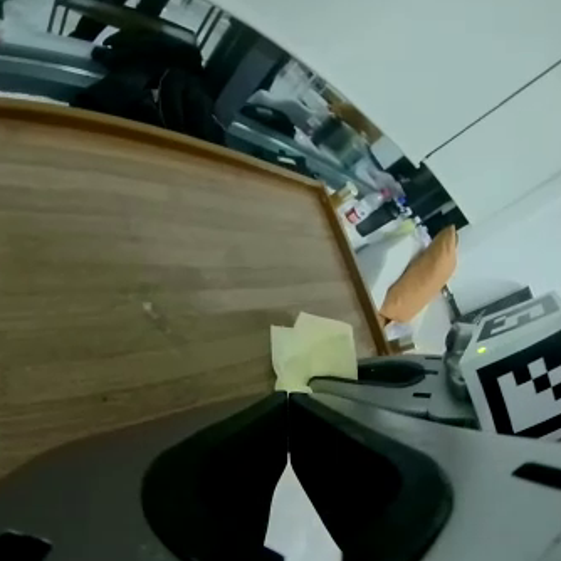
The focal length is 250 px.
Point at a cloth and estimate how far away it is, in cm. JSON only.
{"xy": [316, 351], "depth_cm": 21.0}
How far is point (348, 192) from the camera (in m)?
0.357
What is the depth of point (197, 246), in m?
0.207
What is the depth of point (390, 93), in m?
0.623
